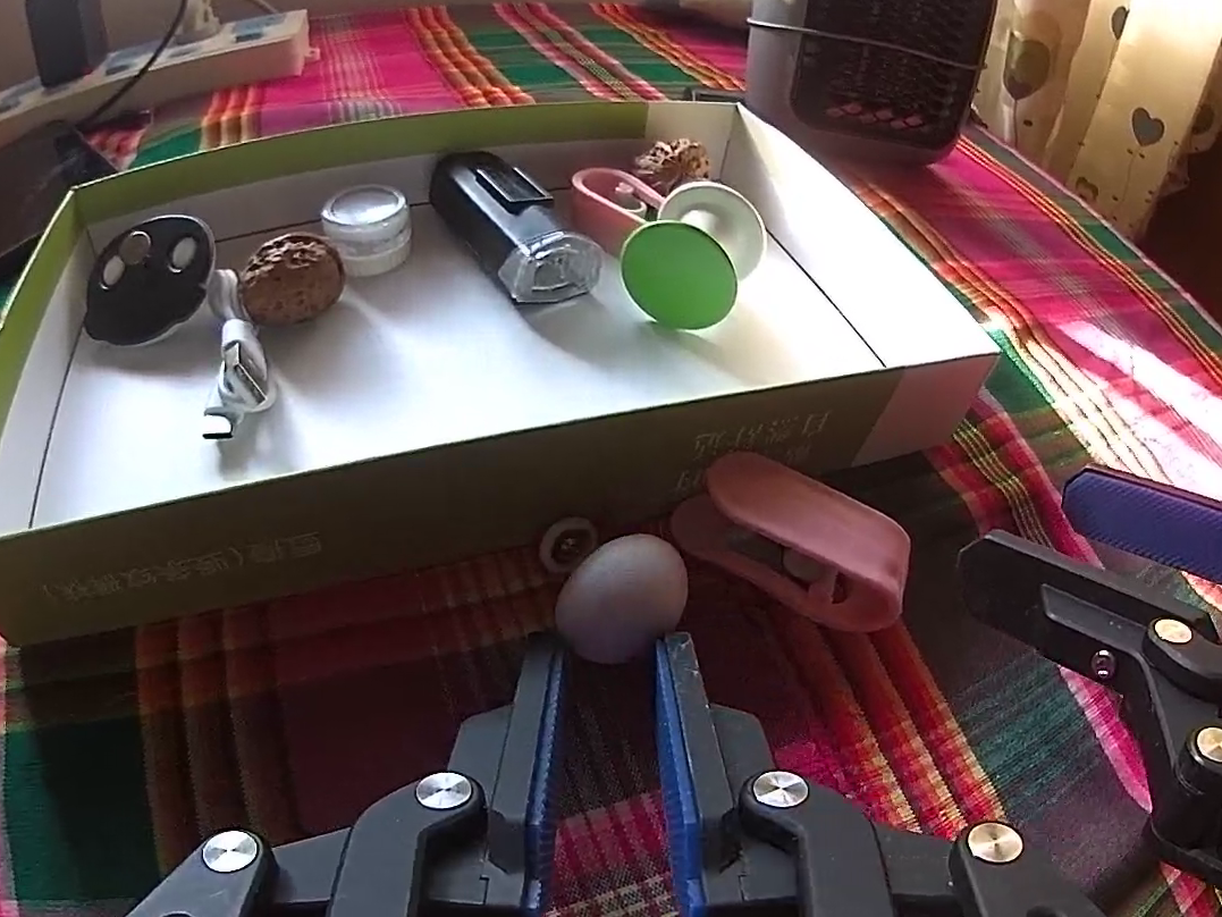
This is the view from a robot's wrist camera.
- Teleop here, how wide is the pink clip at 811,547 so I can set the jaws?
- Something like 2.5 cm.
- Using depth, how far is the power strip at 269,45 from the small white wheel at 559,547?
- My estimate is 34.4 cm.
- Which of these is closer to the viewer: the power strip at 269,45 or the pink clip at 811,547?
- The pink clip sits closer.
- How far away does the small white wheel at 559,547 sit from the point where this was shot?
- 14.2 cm, roughly.
